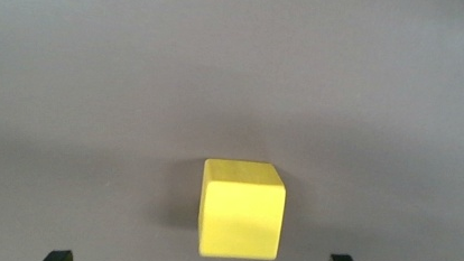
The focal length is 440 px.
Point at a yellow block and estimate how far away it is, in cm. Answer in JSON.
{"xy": [244, 192], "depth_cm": 26.5}
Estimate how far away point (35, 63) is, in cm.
29.0
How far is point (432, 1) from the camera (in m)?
0.296
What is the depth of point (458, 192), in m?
0.323
